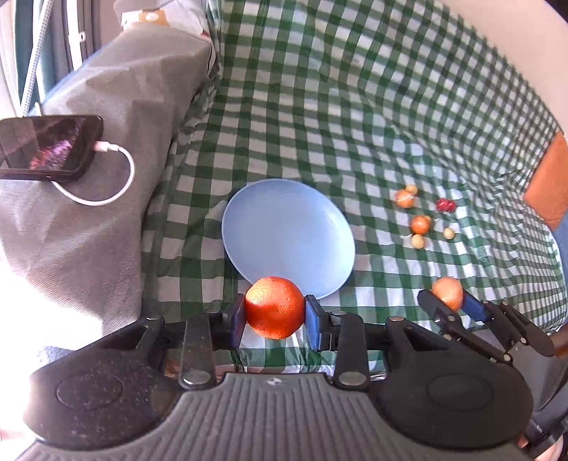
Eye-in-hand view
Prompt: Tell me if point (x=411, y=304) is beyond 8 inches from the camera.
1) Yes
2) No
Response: 1

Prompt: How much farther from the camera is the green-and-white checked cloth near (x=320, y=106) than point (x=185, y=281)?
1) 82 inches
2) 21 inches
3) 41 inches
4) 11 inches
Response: 4

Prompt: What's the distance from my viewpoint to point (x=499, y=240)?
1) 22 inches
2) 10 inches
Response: 1

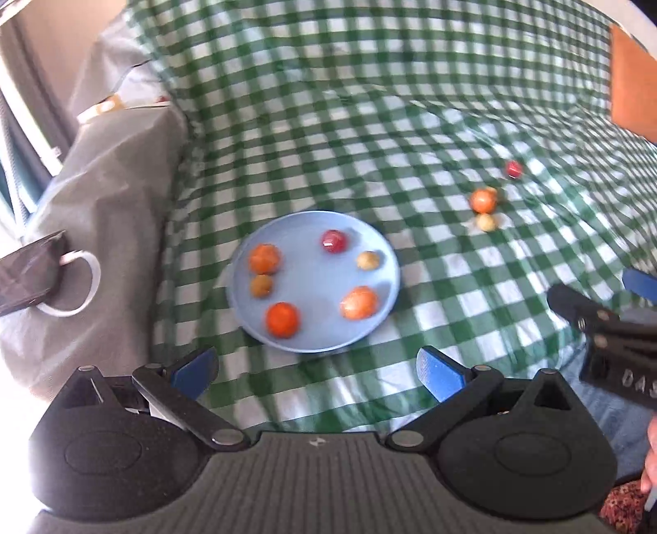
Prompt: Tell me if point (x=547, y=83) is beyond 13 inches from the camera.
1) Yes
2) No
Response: 1

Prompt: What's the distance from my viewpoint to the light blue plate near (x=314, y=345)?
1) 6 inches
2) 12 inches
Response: 2

